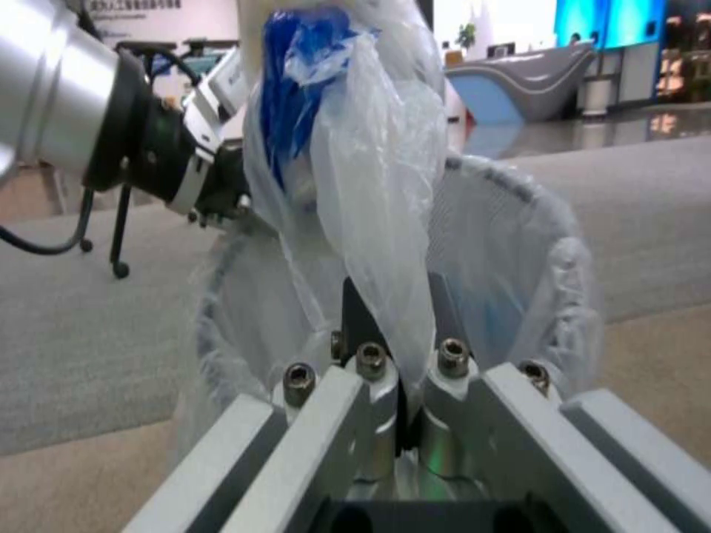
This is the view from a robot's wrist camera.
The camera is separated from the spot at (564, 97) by 566 centimetres.
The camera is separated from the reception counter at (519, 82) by 559 centimetres.
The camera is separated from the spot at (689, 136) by 312 centimetres.
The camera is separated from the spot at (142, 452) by 62 centimetres.
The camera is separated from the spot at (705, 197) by 161 centimetres.
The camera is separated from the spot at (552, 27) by 511 centimetres.
